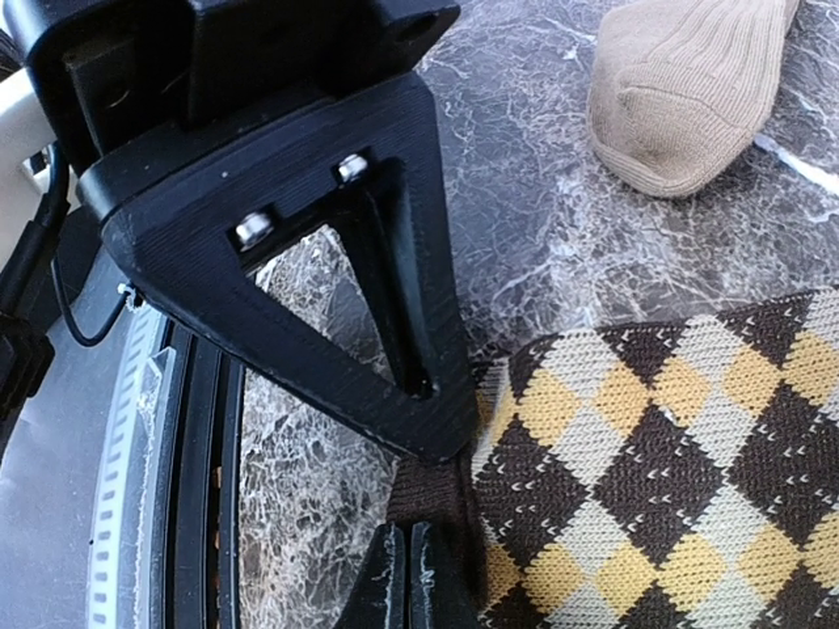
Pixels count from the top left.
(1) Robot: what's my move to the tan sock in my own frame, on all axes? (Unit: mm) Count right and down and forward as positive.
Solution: (+70, -103, +43)
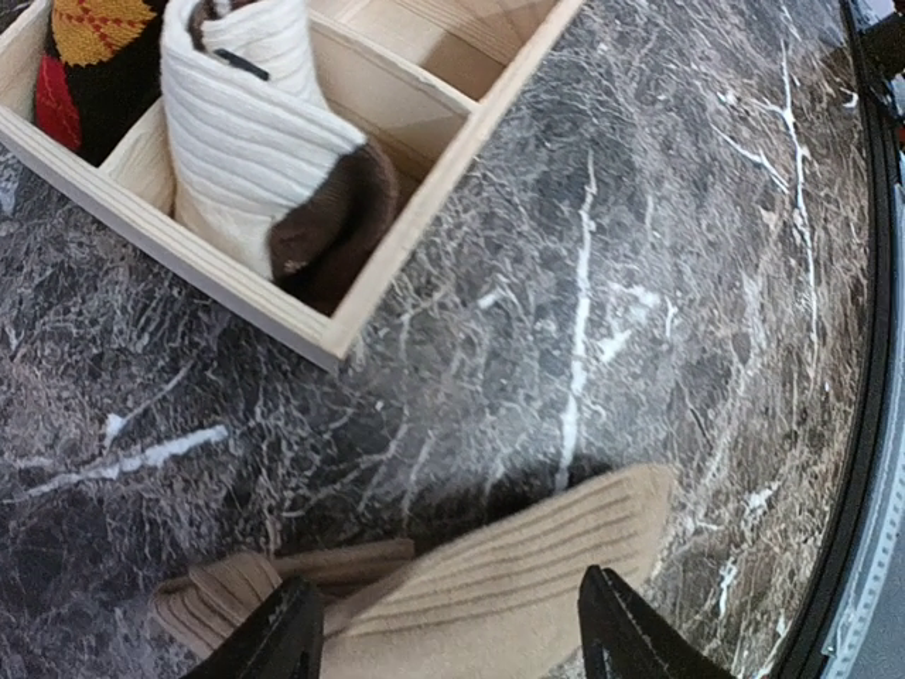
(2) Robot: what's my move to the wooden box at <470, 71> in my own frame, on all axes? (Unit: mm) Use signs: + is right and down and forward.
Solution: (+9, -117, +155)
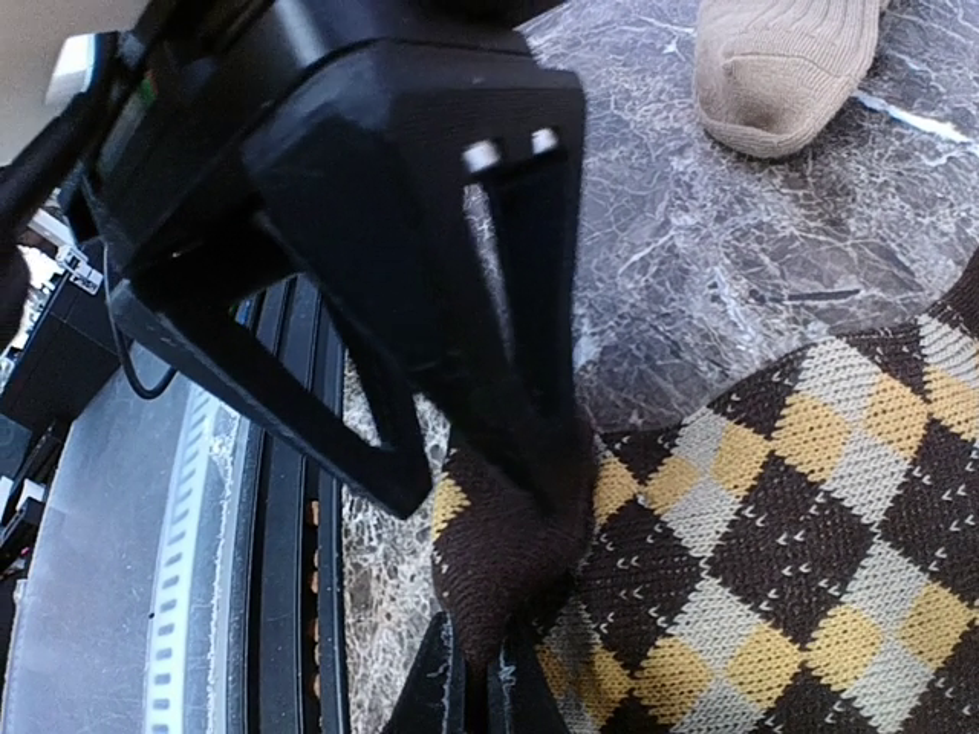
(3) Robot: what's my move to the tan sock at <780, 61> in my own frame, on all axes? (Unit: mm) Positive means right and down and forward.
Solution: (+78, -114, +65)
